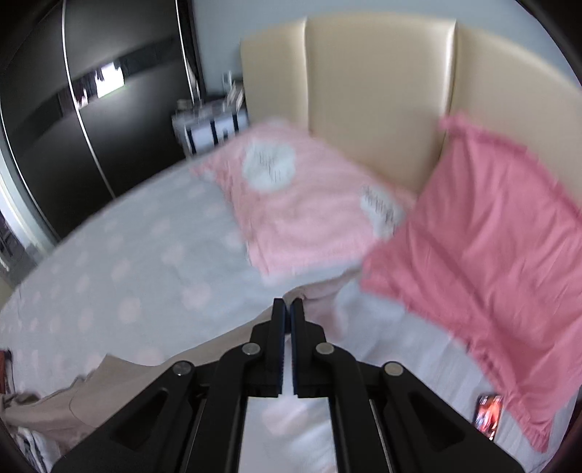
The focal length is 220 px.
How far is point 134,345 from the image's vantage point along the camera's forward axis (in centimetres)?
35.2

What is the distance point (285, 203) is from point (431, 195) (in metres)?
0.343

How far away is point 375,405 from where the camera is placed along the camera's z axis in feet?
0.195

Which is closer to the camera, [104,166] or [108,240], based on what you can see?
[108,240]

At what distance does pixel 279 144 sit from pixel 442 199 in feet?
1.682

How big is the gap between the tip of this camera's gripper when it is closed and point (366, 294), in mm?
318

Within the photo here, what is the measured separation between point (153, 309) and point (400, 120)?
0.739 meters

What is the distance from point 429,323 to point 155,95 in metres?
1.905

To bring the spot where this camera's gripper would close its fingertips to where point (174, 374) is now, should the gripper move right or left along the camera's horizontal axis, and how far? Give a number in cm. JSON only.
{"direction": "left", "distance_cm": 3.9}

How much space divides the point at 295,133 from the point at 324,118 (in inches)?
4.58

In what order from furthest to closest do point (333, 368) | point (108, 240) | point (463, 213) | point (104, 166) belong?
point (104, 166), point (108, 240), point (463, 213), point (333, 368)

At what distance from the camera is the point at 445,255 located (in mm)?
341

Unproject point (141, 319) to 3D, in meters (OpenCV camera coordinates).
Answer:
(-0.320, 0.164, 0.395)

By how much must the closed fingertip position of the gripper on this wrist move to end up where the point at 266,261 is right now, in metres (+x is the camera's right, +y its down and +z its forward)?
(-0.045, -0.001, 0.340)

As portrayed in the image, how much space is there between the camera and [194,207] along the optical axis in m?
0.645

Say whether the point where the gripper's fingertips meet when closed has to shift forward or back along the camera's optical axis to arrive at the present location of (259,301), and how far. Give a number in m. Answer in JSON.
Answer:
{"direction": "forward", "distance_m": 0.284}

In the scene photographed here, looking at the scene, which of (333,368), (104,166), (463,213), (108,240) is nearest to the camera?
(333,368)

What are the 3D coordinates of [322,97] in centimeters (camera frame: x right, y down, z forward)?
(10.9, -46.2, 58.6)

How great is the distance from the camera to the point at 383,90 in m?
0.427

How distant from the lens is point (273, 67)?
2.079 ft

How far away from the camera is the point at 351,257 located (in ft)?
1.458

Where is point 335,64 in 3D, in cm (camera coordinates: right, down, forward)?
(13.4, -50.6, 46.7)

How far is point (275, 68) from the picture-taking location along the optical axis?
0.631 metres

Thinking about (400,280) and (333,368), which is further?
(400,280)

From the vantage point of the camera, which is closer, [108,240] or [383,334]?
[383,334]

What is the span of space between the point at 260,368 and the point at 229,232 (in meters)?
0.501

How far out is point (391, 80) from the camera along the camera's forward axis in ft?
1.277
